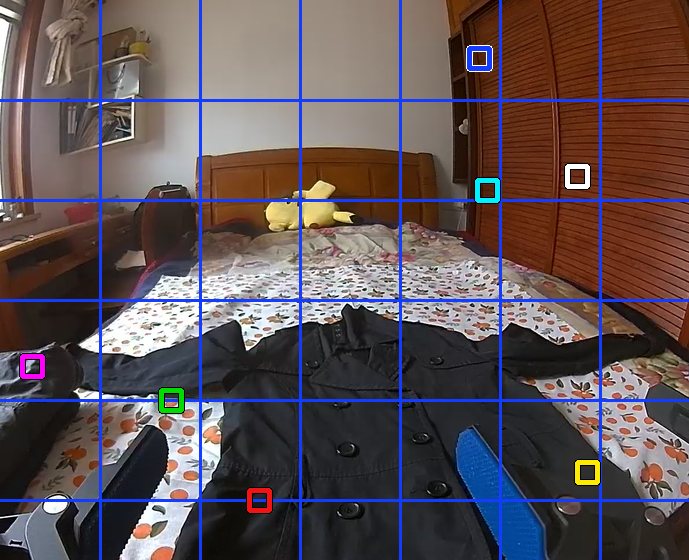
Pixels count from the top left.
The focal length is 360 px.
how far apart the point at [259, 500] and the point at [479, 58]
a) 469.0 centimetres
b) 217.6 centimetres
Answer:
b
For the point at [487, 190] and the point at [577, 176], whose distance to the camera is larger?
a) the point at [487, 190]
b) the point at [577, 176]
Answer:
a
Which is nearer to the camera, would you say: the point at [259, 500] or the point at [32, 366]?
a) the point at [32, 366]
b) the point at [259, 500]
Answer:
b
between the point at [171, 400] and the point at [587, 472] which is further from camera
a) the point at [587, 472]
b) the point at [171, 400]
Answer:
b
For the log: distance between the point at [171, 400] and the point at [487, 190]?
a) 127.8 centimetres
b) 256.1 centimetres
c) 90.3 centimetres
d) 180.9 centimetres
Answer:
d
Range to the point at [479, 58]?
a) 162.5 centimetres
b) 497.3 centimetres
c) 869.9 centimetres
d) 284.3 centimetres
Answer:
a
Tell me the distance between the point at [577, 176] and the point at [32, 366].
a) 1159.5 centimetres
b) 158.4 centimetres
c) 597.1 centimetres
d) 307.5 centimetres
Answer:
b
